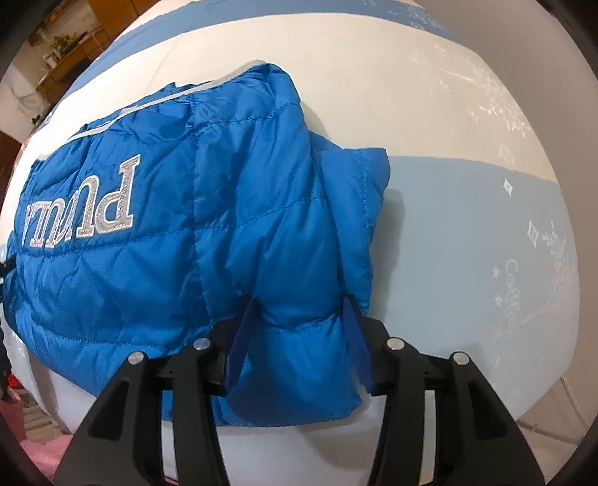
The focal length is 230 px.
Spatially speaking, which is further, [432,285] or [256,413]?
[432,285]

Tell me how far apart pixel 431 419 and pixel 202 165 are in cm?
25.2

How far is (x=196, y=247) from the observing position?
11.1 cm

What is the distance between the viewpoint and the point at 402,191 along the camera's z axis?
17.0 cm

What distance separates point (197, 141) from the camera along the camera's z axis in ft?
0.382

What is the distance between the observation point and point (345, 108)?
7.34 inches

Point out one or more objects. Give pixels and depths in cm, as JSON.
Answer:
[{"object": "blue quilted puffer jacket", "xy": [186, 232], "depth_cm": 11.0}]

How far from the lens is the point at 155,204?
107 mm

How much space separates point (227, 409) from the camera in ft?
0.340

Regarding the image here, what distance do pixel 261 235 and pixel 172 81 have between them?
26.3 centimetres

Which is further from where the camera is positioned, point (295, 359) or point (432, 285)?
point (432, 285)

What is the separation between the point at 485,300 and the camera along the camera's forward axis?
15.1 cm

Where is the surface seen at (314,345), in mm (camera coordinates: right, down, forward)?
(8, 52, 112)

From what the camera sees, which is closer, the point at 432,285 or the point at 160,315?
the point at 160,315

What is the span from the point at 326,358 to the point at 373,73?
0.282m

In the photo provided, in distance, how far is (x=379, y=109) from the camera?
18.7 cm

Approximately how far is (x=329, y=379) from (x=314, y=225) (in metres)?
0.082

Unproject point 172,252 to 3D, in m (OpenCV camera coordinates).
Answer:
(-0.066, 0.003, 0.106)
